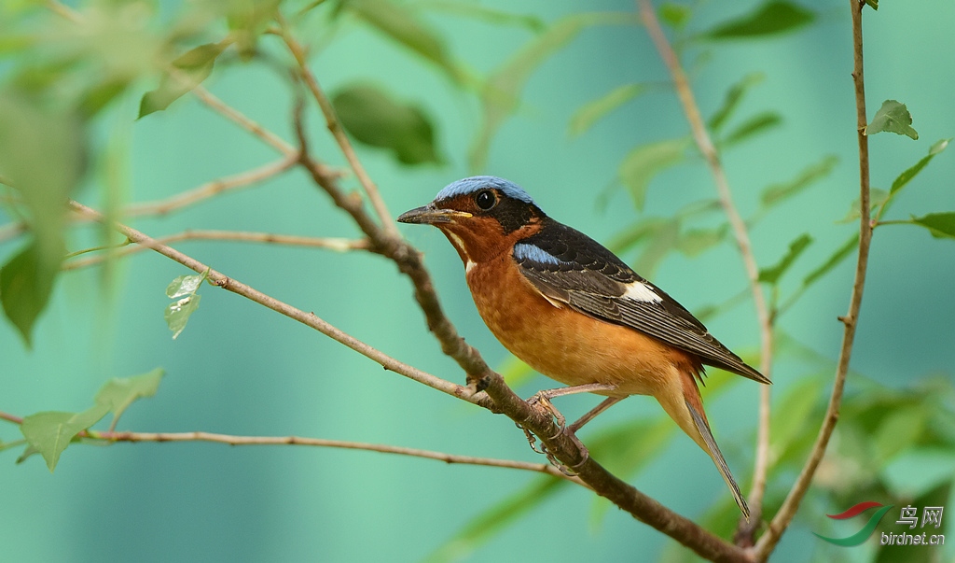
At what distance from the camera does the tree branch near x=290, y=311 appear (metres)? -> It's roughly 0.418 m from the lens.
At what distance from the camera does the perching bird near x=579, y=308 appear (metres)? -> It's roughly 0.531 m from the lens.
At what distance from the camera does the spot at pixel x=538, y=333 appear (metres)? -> It's roughly 0.516 m from the lens.
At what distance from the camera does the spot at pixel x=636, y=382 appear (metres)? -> It's roughly 0.530 m from the lens.
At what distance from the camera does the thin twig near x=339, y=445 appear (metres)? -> It's roughly 0.492 m from the lens.
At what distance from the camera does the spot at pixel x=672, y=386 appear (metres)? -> It's roughly 0.537 m from the lens.
